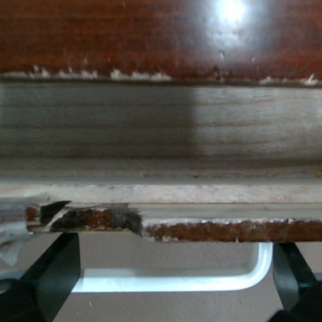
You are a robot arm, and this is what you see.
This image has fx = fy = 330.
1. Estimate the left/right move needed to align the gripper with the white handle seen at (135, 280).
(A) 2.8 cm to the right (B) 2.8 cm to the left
B
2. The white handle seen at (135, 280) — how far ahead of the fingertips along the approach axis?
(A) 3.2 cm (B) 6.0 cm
A
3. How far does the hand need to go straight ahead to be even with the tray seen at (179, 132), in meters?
0.019 m
